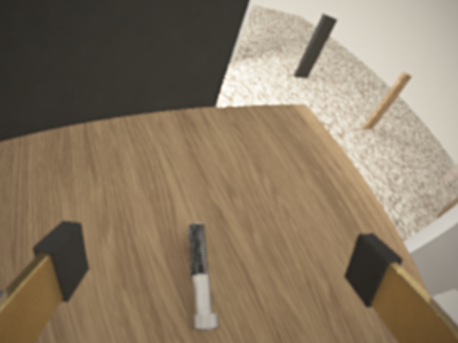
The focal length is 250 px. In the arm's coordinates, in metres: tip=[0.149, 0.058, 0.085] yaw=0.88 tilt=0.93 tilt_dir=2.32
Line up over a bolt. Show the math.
Bolt: at (201, 281)
Spot straight below the gripper: (181, 305)
Error right in the image ≈ 0.012 m
Error up in the image ≈ 0.017 m
Image right, in the arm's axes = (cos(yaw), sin(yaw)) = (cos(0.88), sin(0.88)) = (0.637, 0.771)
Image up, in the arm's axes = (-sin(yaw), cos(yaw)) = (-0.771, 0.637)
Move = error right × image right + error up × image up = 0.012 × (0.637, 0.771) + 0.017 × (-0.771, 0.637) = (-0.005, 0.020) m
Target = tip + move = (0.149, 0.058) + (-0.005, 0.020) = (0.144, 0.078) m
Length of the move = √((-0.005)² + 0.020²) = 0.021 m
Lined up before moving (within 0.02 m)? 0.021 ≥ 0.02, so no
